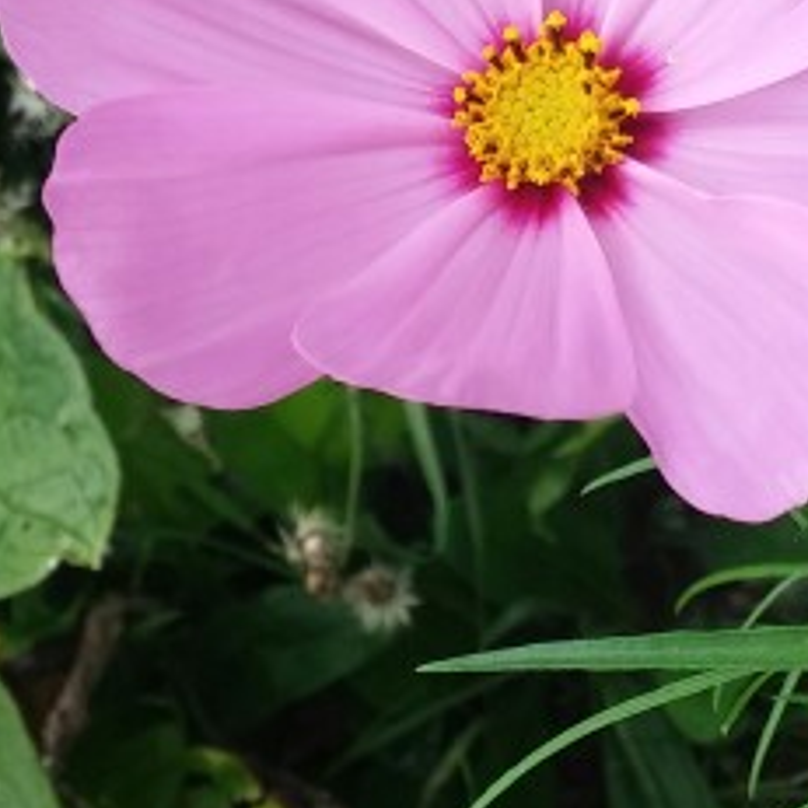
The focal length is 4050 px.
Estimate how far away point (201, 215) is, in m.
0.26
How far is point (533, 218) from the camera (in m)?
0.27
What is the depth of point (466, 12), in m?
0.28
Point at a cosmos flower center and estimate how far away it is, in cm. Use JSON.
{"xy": [543, 110], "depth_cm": 27.1}
